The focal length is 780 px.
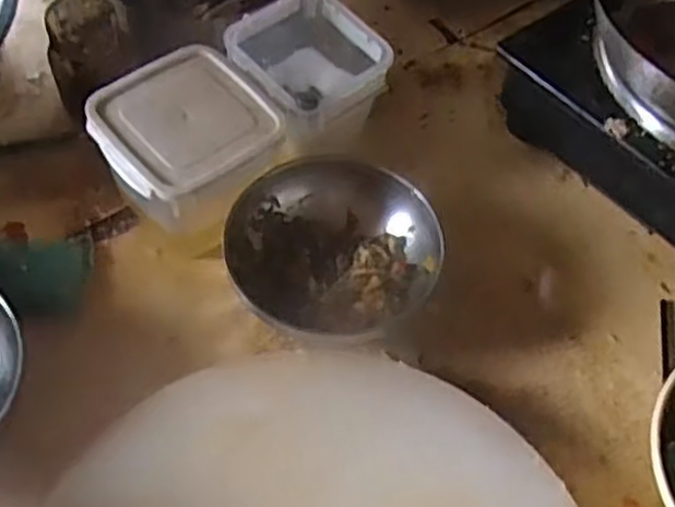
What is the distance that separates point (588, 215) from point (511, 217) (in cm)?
7.4

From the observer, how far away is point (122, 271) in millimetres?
673

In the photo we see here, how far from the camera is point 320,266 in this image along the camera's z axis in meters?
0.658

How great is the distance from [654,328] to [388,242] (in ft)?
0.784

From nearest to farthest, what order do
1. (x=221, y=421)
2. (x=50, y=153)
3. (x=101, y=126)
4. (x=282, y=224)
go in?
(x=221, y=421) < (x=101, y=126) < (x=282, y=224) < (x=50, y=153)

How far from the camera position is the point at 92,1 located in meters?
0.708

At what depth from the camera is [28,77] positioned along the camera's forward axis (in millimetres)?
809

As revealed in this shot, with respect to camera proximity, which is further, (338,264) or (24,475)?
(338,264)

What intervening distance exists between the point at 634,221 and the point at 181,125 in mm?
422

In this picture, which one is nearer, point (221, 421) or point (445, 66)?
point (221, 421)

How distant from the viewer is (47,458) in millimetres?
585

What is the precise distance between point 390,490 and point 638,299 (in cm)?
30.3

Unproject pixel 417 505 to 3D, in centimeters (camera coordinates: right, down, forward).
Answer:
(5.4, 16.9, 52.2)

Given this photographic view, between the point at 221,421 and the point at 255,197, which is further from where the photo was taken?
the point at 255,197

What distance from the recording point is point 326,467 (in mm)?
534

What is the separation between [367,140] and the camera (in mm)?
762

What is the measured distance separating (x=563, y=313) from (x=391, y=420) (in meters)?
0.208

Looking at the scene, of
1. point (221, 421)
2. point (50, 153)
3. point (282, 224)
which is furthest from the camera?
point (50, 153)

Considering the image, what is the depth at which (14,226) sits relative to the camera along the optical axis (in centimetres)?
69.8

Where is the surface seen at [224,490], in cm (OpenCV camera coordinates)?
(-7.7, 16.0, 52.4)

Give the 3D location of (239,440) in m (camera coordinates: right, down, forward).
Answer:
(-0.069, 0.132, 0.547)

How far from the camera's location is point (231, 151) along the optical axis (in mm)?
610

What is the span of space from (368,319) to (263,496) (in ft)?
0.532
